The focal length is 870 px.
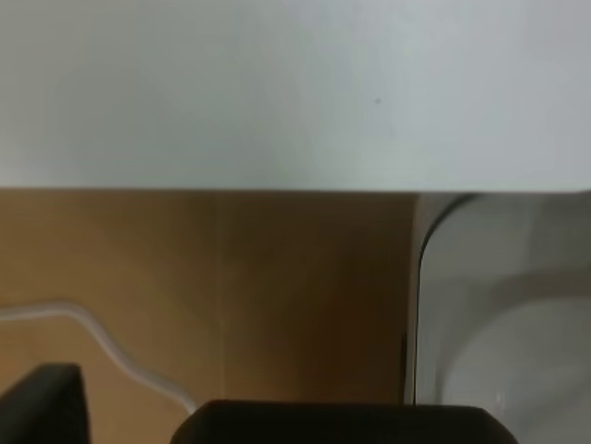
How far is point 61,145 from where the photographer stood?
0.736 feet

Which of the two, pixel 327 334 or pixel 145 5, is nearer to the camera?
pixel 145 5

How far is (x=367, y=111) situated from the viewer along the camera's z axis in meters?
0.209

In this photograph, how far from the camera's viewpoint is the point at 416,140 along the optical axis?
21.3 centimetres

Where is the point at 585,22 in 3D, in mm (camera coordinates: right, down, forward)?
(64, -44, 191)

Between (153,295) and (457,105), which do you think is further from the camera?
(153,295)

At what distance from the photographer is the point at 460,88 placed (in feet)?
0.668

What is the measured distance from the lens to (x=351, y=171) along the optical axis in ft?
0.724

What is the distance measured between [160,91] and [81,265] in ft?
0.340

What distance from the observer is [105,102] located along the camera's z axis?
21.5 centimetres

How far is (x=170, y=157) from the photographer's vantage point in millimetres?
223

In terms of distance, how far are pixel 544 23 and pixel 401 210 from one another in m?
0.098

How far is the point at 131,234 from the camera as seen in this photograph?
11.40 inches

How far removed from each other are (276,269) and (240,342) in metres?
0.030

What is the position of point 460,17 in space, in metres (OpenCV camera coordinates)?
(0.037, -0.046, 0.193)

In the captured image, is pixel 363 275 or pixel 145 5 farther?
pixel 363 275

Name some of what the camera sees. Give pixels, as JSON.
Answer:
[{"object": "white cable", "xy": [19, 313]}]

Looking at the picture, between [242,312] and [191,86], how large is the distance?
0.357ft
